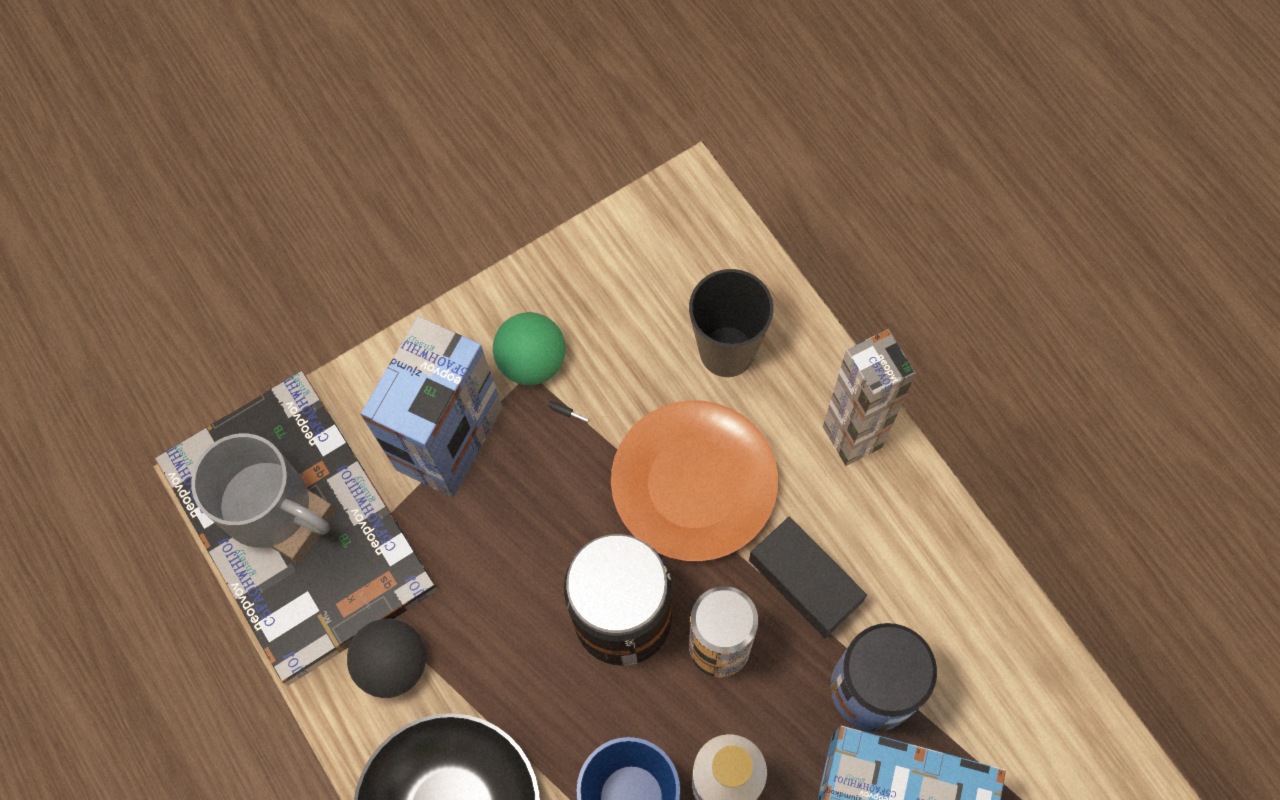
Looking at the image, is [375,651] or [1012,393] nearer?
[375,651]

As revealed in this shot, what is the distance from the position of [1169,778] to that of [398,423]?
0.708 metres

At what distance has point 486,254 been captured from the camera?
211.4 centimetres

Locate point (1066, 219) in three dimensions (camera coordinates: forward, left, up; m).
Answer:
(2.112, -0.615, 0.260)

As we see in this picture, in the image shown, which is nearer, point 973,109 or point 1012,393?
point 1012,393

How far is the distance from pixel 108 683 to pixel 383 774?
84.4cm

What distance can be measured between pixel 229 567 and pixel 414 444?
0.229 metres

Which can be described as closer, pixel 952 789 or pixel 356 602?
pixel 952 789

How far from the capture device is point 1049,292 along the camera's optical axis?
6.807ft

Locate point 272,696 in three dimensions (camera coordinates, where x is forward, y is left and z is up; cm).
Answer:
(191.2, 48.0, -38.7)

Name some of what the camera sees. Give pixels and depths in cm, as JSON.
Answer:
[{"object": "ball", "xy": [529, 348], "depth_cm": 130.3}]

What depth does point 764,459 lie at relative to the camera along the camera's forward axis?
4.318 ft

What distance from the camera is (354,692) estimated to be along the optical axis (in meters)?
1.271

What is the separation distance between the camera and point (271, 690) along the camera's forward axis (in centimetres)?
191.5

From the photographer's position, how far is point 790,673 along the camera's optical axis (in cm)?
126.7

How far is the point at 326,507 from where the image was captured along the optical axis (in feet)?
4.183

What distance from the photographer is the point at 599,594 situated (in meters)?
1.145

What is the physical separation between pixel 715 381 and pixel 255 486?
0.424 meters
